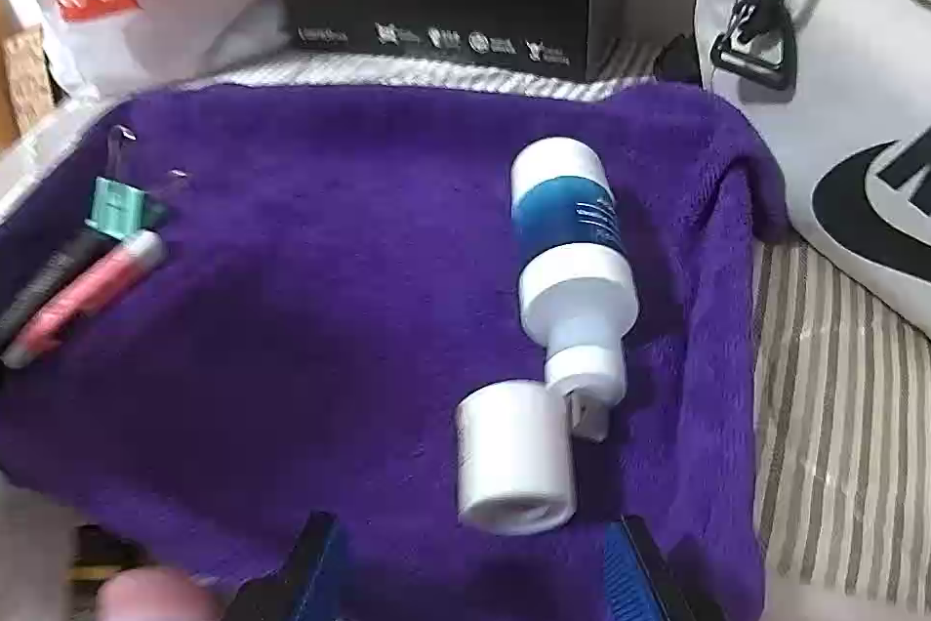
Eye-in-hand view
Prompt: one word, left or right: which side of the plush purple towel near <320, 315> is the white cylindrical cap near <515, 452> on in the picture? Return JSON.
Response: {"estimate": "right"}

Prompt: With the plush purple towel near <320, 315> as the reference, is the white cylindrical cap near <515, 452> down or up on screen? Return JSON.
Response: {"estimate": "down"}

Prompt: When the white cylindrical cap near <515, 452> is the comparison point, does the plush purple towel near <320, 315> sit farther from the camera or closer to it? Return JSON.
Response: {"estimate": "farther"}

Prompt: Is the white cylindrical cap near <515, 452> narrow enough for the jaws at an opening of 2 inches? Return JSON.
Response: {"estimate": true}

